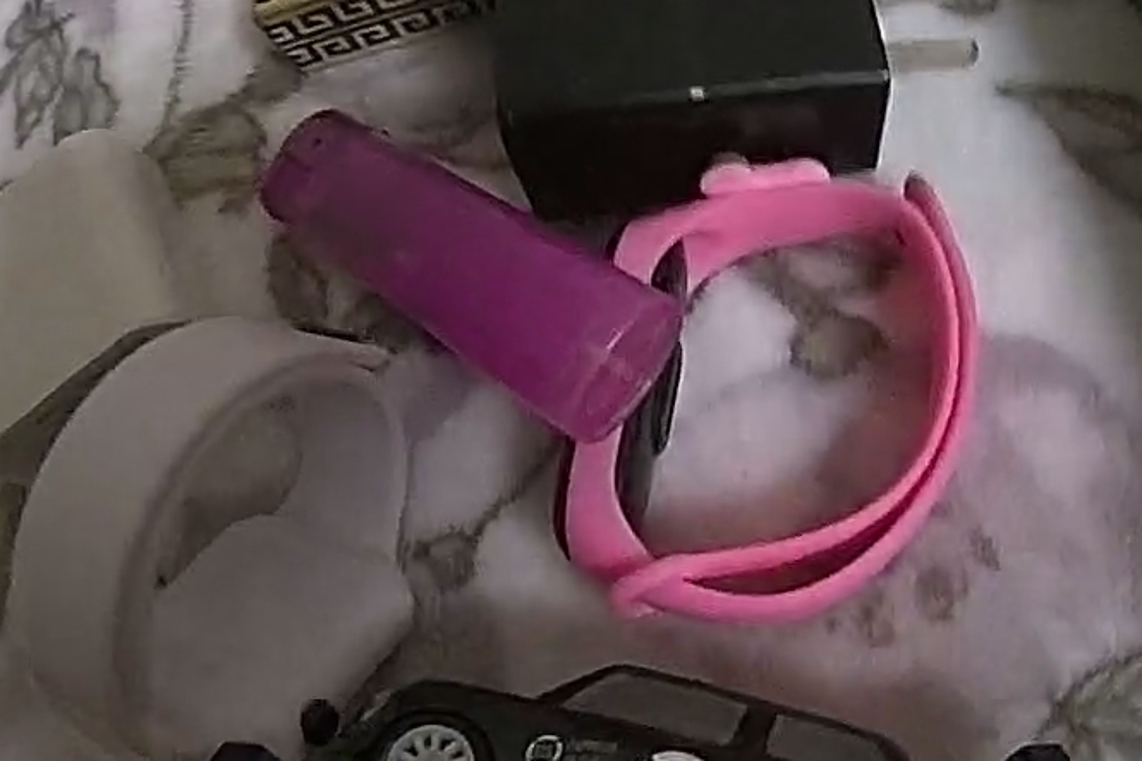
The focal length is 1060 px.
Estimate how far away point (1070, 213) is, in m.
0.140
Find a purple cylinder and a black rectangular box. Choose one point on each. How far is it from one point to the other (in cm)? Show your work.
Purple cylinder: at (476, 275), depth ≈ 13.0 cm
Black rectangular box: at (691, 45), depth ≈ 12.6 cm
Offset across the image ≈ 4.0 cm
Depth offset = 13.0 − 12.6 = 0.4 cm
Straight-line distance = √(offset across the image² + depth offset²) = √(4.0² + 0.4²) = 4.0 cm
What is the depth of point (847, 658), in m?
0.133
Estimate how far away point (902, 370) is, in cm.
14.0
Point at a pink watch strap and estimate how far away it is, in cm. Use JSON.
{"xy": [809, 413], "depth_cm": 14.1}
